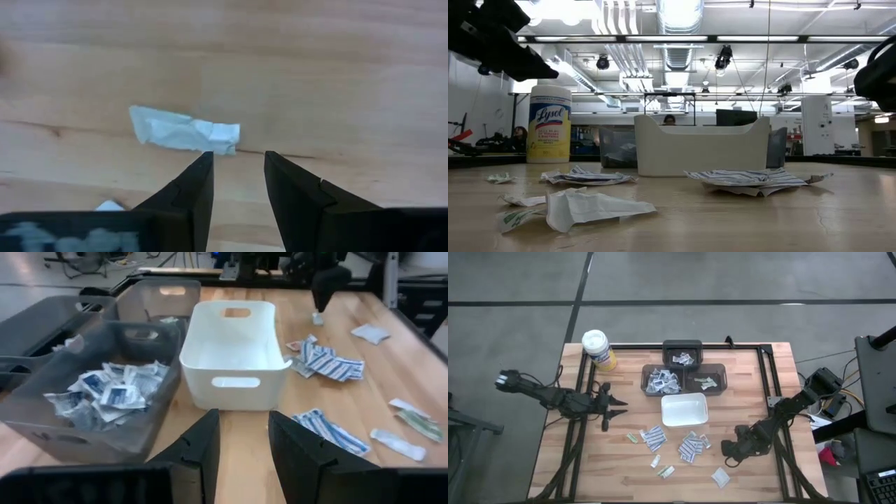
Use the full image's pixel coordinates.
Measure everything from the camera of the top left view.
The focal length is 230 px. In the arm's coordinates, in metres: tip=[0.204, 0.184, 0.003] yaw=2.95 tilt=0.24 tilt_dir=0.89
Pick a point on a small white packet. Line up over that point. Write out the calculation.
Small white packet: at (183, 131)
Going straight down, the gripper lands at: (245, 144)
Error right in the image ≈ -0.032 m
Error up in the image ≈ 0.007 m
Image right, in the arm's axes = (cos(yaw), sin(yaw)) = (cos(2.95), sin(2.95)) = (-0.982, 0.190)
Image up, in the arm's axes = (-sin(yaw), cos(yaw)) = (-0.190, -0.982)
Move = error right * image right + error up * image up = -0.032 * (-0.982, 0.190) + 0.007 * (-0.190, -0.982) = (0.030, -0.013) m
Goal = tip + move = (0.204, 0.184) + (0.030, -0.013) = (0.234, 0.171) m
Distance to move = sqrt(0.030^2 + (-0.013)^2) = 0.033 m
Lined up already (within 0.02 m)? 0.033 >= 0.02, so no
